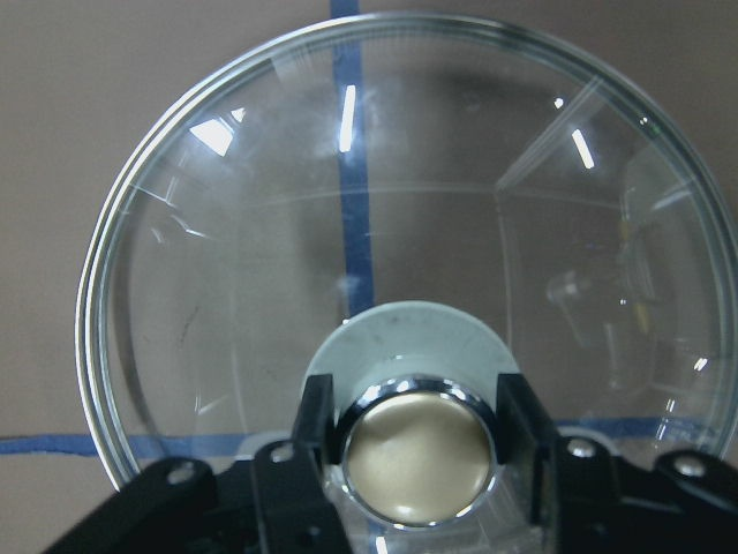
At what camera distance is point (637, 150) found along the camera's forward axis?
0.640 feet

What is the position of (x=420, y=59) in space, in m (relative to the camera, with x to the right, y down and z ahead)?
(0.015, -0.076, 0.191)

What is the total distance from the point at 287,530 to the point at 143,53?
0.181m

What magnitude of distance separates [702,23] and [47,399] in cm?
29.3

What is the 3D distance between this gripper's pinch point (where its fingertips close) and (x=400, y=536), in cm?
10.4

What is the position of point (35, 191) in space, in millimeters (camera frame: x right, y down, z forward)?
(-134, -33, 209)

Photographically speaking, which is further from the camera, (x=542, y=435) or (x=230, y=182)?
(x=230, y=182)

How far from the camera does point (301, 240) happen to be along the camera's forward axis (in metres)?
0.208

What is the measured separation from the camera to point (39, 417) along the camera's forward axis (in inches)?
9.06

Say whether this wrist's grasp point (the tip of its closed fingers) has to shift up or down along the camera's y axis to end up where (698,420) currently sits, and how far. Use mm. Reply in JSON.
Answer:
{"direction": "down", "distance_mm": 20}

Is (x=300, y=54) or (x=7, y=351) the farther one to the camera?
(x=7, y=351)

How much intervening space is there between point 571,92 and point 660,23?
0.038 meters

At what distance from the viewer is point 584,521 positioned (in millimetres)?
82

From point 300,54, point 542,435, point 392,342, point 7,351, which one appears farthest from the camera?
point 7,351

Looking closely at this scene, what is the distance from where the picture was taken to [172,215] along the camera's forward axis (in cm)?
20.3

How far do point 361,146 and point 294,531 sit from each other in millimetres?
146

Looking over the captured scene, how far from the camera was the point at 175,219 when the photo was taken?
0.204m

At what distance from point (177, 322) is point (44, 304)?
0.185ft

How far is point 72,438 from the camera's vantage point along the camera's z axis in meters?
0.232

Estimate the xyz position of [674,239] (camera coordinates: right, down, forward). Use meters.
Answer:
(0.111, -0.013, 0.202)

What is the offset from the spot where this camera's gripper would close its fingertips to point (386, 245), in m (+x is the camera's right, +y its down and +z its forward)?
(-0.008, -0.050, 0.049)

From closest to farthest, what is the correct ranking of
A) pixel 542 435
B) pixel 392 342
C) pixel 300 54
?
pixel 542 435, pixel 392 342, pixel 300 54

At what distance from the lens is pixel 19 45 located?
198 millimetres

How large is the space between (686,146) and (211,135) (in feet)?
0.561

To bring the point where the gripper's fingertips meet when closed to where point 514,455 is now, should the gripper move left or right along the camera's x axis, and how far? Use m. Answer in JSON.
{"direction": "right", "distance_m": 0.023}

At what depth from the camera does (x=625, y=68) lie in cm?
19.2
